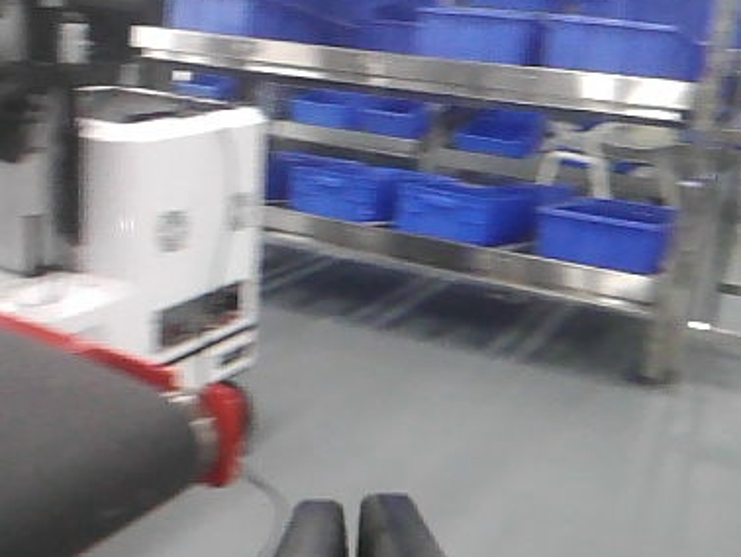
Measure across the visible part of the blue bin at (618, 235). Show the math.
Physical size ≈ 38.4 cm
Opposite edges: (538, 223), (669, 243)
Size in pixels = √((669 - 538)² + (243 - 223)²) = 133 px
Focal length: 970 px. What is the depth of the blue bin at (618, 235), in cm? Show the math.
Distance = focal length · physical size / size in pixels = 970 · 38.4 / 133 = 280.1 cm
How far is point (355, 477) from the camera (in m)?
2.329
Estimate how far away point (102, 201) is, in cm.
187.4
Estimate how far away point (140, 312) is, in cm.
195.5
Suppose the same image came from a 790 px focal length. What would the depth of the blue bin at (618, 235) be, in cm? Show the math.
Distance = focal length · physical size / size in pixels = 790 · 38.4 / 133 = 228.1 cm
